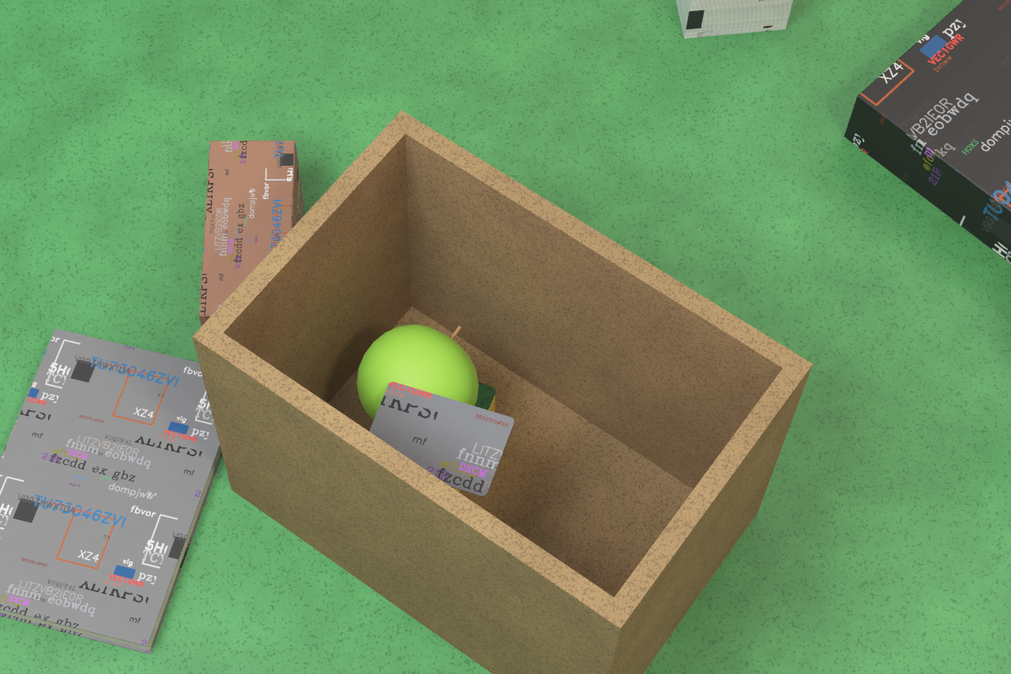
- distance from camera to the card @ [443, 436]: 1.16 m.
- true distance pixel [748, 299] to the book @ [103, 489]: 0.48 m.
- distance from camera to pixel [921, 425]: 1.30 m.
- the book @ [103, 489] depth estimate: 1.24 m.
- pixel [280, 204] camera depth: 1.28 m.
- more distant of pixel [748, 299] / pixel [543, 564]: Pixel [748, 299].
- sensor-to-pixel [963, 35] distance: 1.40 m.
